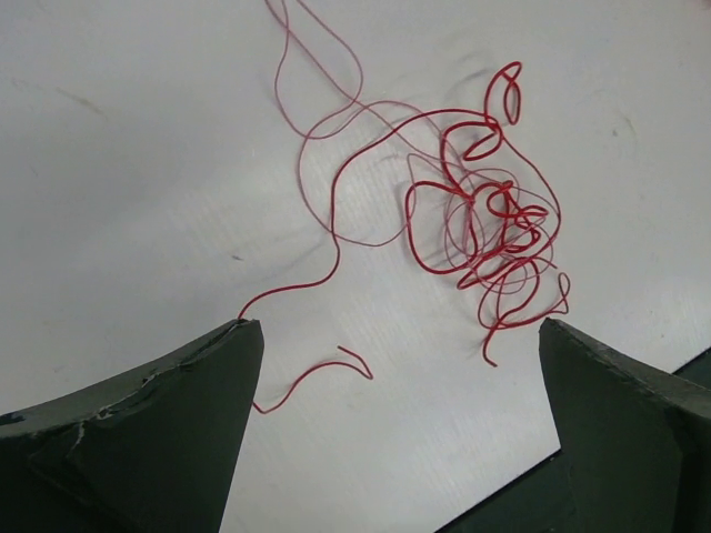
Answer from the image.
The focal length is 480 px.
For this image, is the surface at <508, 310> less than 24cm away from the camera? no
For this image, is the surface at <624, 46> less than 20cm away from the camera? no
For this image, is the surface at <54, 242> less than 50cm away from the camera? yes
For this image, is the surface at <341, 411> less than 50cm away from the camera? yes
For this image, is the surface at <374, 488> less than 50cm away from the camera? yes
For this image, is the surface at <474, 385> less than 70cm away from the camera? yes
